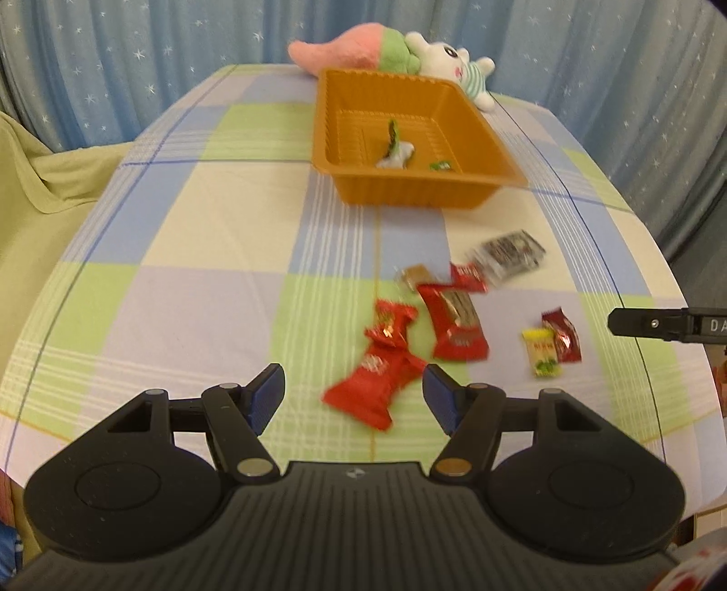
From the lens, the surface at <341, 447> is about 8.1 in away.
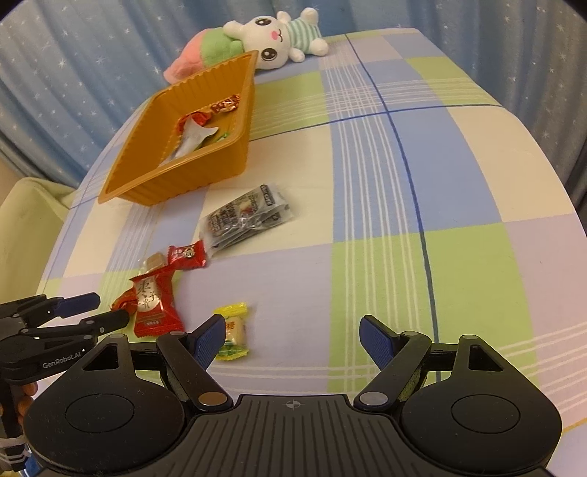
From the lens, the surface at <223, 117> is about 15.1 in away.
